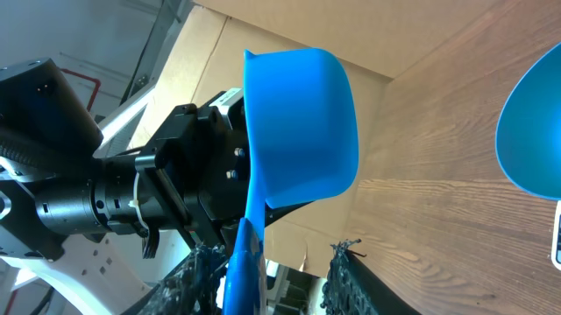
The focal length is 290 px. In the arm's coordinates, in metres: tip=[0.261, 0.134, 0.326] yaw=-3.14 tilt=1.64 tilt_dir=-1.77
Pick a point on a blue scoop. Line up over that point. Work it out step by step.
Blue scoop: pixel (529, 127)
Going straight down, the gripper lands: right of the image
Offset right in the image ≈ 0.114 m, after correcting for the viewing angle (in raw pixels, the point is left of the landing spot)
Offset up in the image ≈ 0.240 m
Image right, in the arm's axes = (cos(yaw), sin(yaw)) = (cos(-3.14), sin(-3.14)) = (-1.000, -0.002)
Image up, in the arm's axes = (-sin(yaw), cos(yaw)) = (0.002, -1.000)
Move = offset right · image right + offset up · image up = 0.114 · (-1.000, -0.002) + 0.240 · (0.002, -1.000) = (-0.114, -0.240) m
Target = tip + move = (0.261, 0.134) + (-0.114, -0.240) = (0.147, -0.106) m
Distance to move = √((-0.114)² + (-0.240)²) = 0.266 m
Lined up before moving (within 0.02 m)? 0.266 ≥ 0.02, so no
